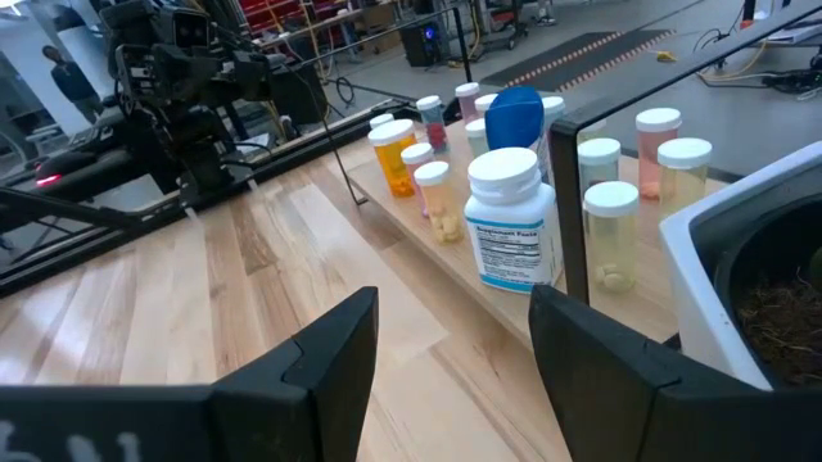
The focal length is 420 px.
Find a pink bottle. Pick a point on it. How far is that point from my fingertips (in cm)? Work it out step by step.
Where the fingertips would meet: at (456, 304), depth ≈ 10.9 cm
Pink bottle: at (658, 121), depth ≈ 27.4 cm
Ahead = object depth − fingertip depth = 27.4 − 10.9 = 16.5 cm
Right of the fingertips ≈ 15.1 cm
Down from the fingertips ≈ -9.3 cm
Distance = √(ahead² + right² + down²) = √(16.5² + 15.1² + (-9.3)²) = 24.2 cm
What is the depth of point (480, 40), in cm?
528.1
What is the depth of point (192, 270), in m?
0.52
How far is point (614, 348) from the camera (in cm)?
6.9
